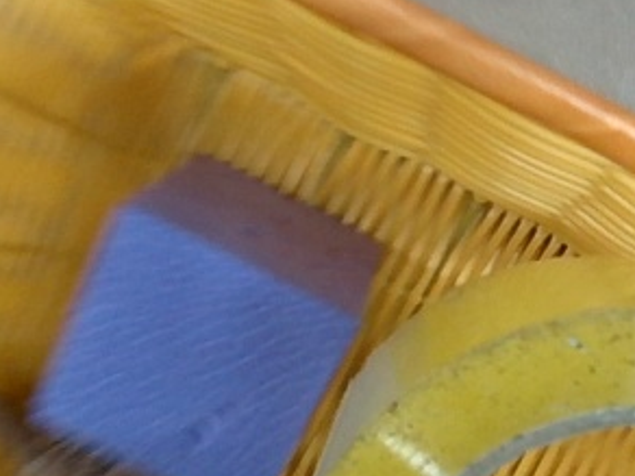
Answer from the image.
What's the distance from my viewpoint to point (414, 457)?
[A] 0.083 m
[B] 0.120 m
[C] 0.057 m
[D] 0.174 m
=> [B]
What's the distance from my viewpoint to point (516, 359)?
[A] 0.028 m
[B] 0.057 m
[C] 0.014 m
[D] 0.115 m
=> [D]
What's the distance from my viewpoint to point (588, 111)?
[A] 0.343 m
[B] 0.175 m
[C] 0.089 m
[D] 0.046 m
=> [B]
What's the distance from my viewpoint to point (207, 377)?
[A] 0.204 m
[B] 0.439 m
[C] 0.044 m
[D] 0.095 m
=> [A]
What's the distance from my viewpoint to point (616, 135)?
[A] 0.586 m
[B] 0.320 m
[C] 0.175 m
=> [C]
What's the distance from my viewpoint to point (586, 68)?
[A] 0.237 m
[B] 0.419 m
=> [A]
